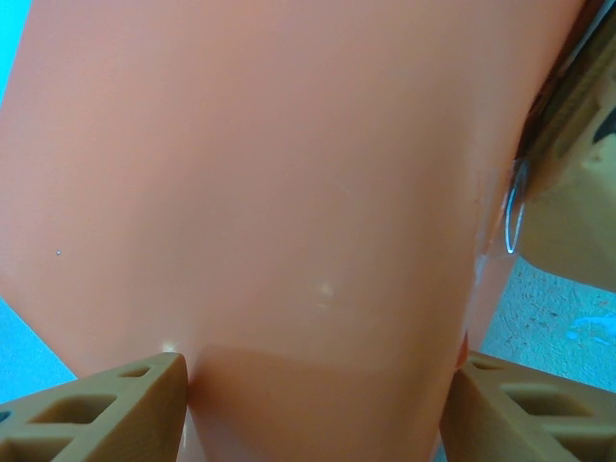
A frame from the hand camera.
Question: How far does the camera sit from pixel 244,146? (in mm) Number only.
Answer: 95

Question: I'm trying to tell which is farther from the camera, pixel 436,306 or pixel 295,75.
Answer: pixel 295,75

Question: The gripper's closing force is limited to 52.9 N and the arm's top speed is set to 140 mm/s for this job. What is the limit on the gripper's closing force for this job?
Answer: The gripper's closing force is limited to 52.9 N.

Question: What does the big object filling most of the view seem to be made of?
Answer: It seems to be made of smooth, glossy plastic or a similar shiny sheet.

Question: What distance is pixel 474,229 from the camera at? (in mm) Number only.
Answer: 71

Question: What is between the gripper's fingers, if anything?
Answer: A smooth, shiny orange object

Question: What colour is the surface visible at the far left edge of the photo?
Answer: Bright blue

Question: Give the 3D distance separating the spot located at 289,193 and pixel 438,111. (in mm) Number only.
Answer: 36

